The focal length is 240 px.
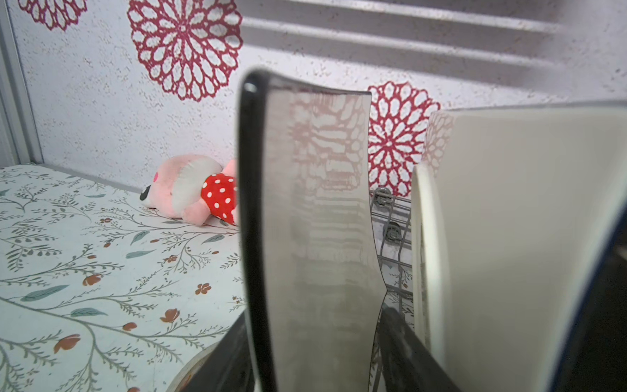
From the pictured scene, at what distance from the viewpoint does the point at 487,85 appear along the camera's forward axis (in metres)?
0.307

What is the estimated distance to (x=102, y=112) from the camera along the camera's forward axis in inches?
18.52

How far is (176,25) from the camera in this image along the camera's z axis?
0.381 metres

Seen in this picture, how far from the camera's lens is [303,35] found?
1.123 ft

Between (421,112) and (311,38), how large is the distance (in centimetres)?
19.1

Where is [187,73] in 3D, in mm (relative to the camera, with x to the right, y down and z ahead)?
(-215, -196, 405)

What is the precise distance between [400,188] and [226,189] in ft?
0.925

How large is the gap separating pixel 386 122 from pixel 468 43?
135 millimetres

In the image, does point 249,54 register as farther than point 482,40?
Yes

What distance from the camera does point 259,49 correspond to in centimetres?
36.4

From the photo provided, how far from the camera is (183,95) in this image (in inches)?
16.53

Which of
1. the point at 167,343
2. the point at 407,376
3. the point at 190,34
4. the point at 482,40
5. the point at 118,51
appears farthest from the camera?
the point at 118,51

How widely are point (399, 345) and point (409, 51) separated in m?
0.350

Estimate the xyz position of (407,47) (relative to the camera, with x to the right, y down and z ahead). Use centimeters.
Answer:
(13.0, -19.2, 31.5)

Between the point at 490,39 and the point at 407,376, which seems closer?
the point at 407,376

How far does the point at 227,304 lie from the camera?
0.269 meters

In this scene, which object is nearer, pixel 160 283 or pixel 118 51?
pixel 160 283

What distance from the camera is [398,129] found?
13.97 inches

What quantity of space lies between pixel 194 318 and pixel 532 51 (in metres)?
0.491

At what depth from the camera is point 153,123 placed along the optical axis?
45.2 cm

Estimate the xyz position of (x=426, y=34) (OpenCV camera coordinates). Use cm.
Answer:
(15.2, -20.3, 30.4)

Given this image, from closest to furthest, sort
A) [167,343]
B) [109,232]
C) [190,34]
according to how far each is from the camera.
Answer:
1. [167,343]
2. [109,232]
3. [190,34]

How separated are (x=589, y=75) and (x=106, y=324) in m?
0.594
